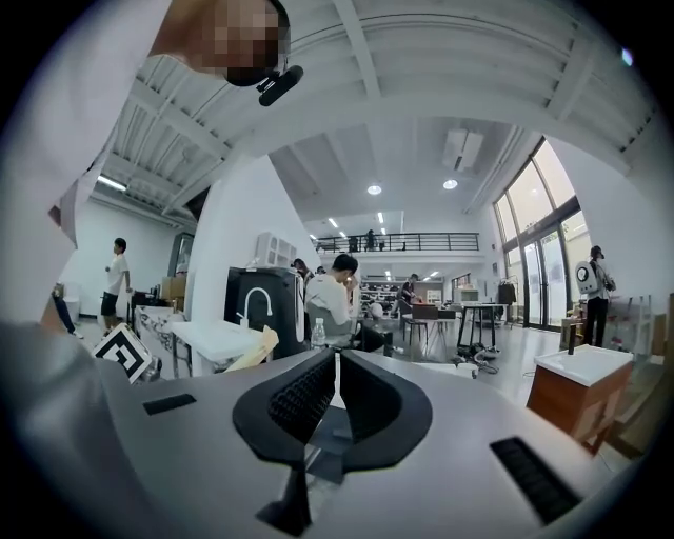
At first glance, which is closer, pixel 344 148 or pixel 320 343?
pixel 320 343

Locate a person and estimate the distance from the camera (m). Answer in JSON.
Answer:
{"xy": [330, 300], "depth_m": 1.111}

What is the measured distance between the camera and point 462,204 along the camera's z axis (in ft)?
17.461

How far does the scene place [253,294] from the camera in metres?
1.361

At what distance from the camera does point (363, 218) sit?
673.6 centimetres

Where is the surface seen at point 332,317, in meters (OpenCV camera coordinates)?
(-0.051, 0.338, 1.145)

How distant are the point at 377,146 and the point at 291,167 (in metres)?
2.988

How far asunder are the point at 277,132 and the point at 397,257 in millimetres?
5510

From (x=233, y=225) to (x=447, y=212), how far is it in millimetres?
7358

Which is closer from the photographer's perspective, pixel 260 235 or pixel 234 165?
pixel 234 165

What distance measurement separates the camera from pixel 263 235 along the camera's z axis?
8.846 ft

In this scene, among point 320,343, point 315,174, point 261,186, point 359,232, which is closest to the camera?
point 320,343

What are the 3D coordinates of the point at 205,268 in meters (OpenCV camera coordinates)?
(-1.166, -0.025, 1.146)

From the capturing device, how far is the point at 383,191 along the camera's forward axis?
18.701 ft

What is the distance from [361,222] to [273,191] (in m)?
4.684

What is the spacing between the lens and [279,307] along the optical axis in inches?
54.76

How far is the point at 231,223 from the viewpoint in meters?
1.363

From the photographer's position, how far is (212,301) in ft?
3.820
